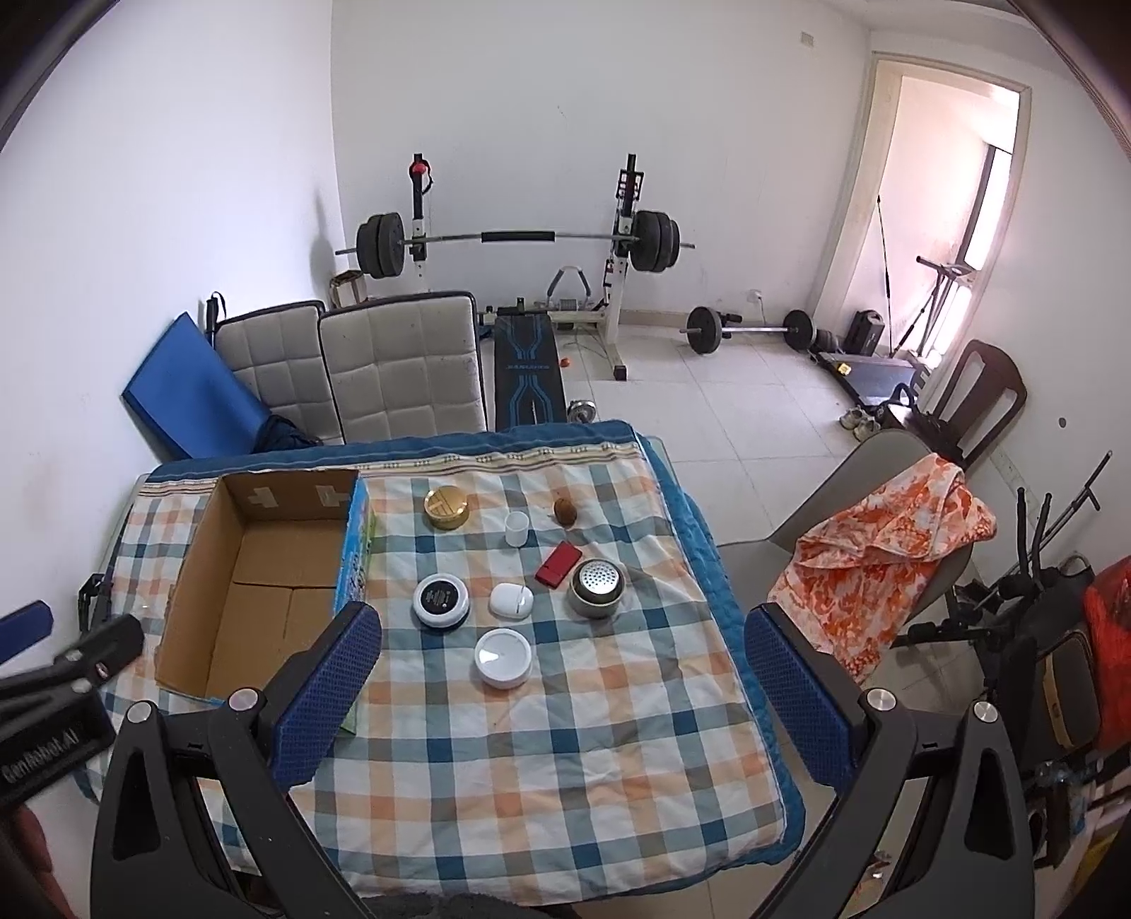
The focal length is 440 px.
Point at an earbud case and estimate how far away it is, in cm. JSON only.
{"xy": [511, 599], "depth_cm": 56.5}
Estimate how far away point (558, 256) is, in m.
2.194
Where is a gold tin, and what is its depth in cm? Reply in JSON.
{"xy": [446, 510], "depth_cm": 64.0}
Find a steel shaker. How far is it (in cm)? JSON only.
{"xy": [596, 587], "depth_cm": 53.8}
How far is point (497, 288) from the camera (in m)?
2.286
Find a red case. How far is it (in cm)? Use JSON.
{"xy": [559, 564], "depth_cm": 61.1}
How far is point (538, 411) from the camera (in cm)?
180.7
